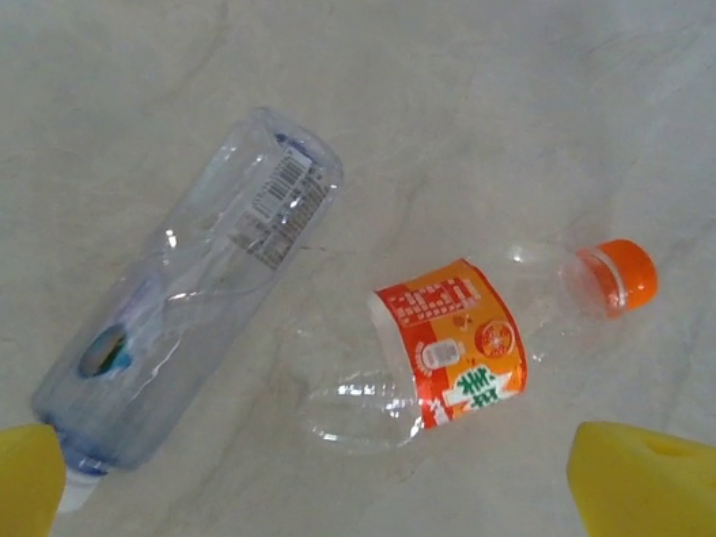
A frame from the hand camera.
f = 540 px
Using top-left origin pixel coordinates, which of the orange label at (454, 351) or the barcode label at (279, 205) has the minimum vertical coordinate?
The barcode label.

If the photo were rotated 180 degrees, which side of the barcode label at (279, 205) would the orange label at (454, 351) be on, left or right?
Left.

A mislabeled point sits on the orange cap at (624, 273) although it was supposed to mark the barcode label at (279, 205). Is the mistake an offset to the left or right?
Right.

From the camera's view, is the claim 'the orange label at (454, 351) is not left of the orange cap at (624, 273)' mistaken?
Yes.

